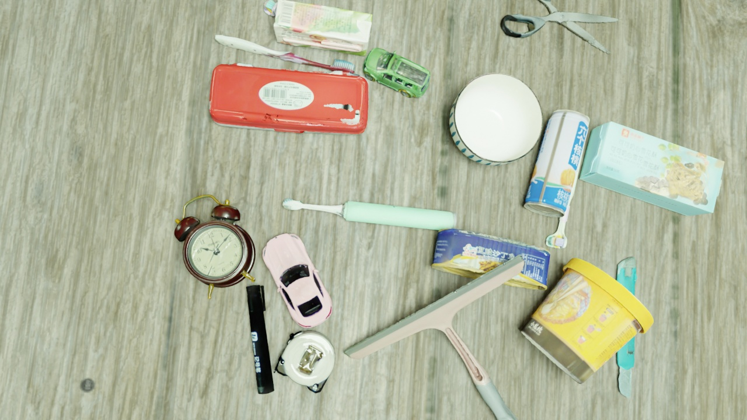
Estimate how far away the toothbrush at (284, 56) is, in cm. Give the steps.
Edges: (214, 37), (353, 73)
Real size across the view ≈ 18.8 cm
Size in the image = sqrt((353 - 214)^2 + (73 - 37)^2) = 144 px
Focal length ≈ 540 px
Depth = focal length * real size / size in the image = 540 * 18.8 / 144 = 70.5 cm
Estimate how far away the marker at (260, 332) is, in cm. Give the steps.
Edges: (254, 285), (265, 393)
Real size across the view ≈ 13.4 cm
Size in the image = sqrt((265 - 254)^2 + (393 - 285)^2) = 109 px
Depth = focal length * real size / size in the image = 540 * 13.4 / 109 = 66.4 cm
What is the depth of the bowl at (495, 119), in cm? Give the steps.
Edges: (449, 119), (542, 119)
Real size across the view ≈ 12.1 cm
Size in the image = 542 - 449 = 93 px
Depth = focal length * real size / size in the image = 540 * 12.1 / 93 = 70.3 cm
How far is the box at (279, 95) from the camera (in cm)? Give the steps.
Edges: (209, 93), (368, 108)
Real size across the view ≈ 20.5 cm
Size in the image = sqrt((368 - 209)^2 + (108 - 93)^2) = 160 px
Depth = focal length * real size / size in the image = 540 * 20.5 / 160 = 69.2 cm
